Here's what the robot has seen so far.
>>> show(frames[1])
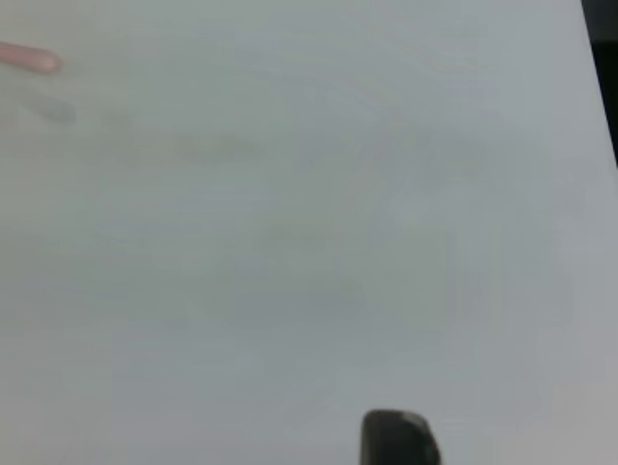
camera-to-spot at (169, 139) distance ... 53 centimeters
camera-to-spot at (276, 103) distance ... 55 centimeters
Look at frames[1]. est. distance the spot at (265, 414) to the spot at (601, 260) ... 19 centimeters
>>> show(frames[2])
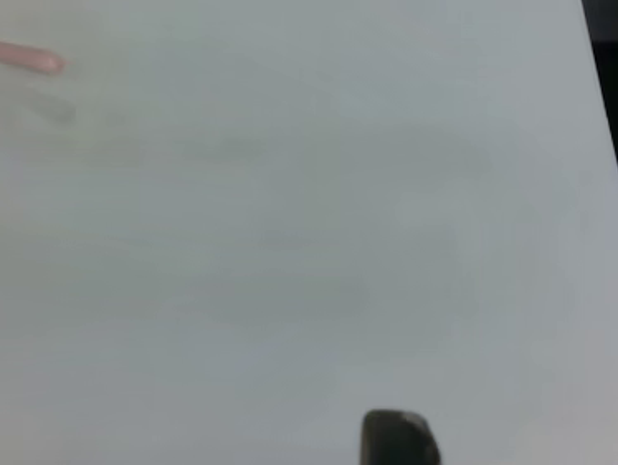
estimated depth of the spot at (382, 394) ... 48 centimeters
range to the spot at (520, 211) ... 54 centimeters
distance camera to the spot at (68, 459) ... 45 centimeters
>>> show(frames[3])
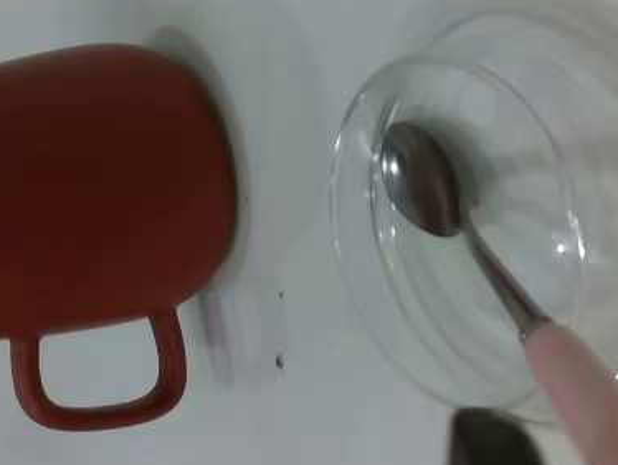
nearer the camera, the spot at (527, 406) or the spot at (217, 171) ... the spot at (527, 406)
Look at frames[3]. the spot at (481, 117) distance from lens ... 23 centimeters
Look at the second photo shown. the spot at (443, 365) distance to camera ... 49 centimeters
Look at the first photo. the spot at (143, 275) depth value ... 49 centimeters
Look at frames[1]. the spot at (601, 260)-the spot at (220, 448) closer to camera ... the spot at (220, 448)
